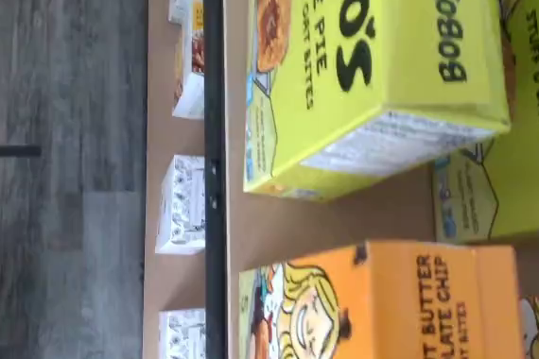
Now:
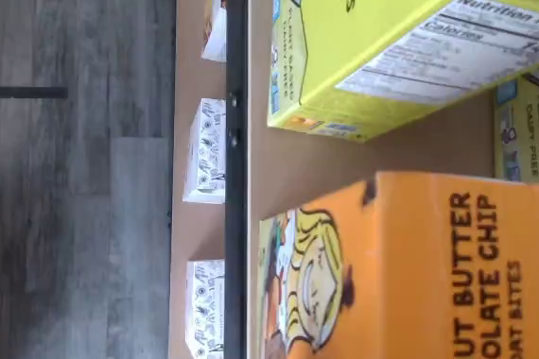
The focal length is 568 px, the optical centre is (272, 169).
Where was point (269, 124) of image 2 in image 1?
[244, 189]
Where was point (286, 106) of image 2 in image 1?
[259, 176]
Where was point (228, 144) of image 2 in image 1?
[208, 206]
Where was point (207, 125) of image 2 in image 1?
[180, 180]
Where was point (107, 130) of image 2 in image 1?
[80, 186]
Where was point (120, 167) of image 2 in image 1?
[93, 222]
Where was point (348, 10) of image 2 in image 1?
[308, 108]
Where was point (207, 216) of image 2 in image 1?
[180, 267]
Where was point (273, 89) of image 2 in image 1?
[248, 161]
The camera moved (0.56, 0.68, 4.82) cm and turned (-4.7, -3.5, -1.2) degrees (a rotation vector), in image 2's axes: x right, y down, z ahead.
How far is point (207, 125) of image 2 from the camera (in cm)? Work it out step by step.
In image 1: (180, 180)
Lens distortion: small
Corrected for the turn = (180, 180) rotated by (4.7, 3.5, 1.2) degrees = (215, 132)
Parallax in x = 215 - 207 = 8 px, too small to triangulate
Depth ≈ 73.4 cm
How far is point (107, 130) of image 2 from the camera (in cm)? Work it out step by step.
In image 1: (80, 186)
Lens distortion: small
Corrected for the turn = (80, 186) rotated by (4.7, 3.5, 1.2) degrees = (118, 136)
Parallax in x = 118 - 107 = 11 px
Pixels from centre = 118 - 272 = -154 px
Depth = (focal length × move right - pixels from centre × move ahead) / parallax = (568 × 0.56 - (-154) × 4.82) / 11 = (318.08 - (-742.28)) / 11 = 1060.36 / 11 = 96.4 cm
